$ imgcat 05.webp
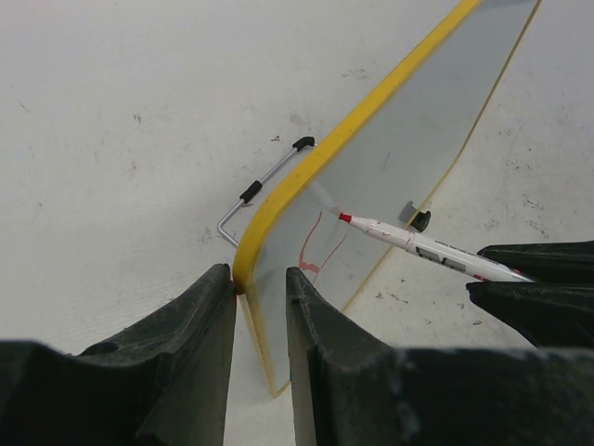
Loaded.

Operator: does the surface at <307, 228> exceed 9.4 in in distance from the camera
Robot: nope
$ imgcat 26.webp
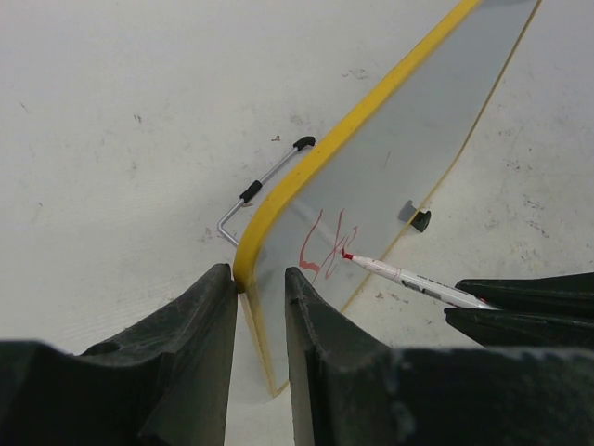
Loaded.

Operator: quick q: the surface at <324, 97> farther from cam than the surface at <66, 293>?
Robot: yep
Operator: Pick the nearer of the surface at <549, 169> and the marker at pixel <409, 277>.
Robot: the marker at pixel <409, 277>
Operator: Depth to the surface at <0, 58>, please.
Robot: 16.4 in
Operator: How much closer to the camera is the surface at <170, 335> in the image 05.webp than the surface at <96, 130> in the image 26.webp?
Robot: 13.1 in
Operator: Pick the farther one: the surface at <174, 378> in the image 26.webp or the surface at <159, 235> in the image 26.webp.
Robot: the surface at <159, 235> in the image 26.webp
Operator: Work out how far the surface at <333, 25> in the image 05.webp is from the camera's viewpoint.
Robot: 21.8 in
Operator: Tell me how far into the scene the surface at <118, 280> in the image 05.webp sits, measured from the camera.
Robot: 14.3 in
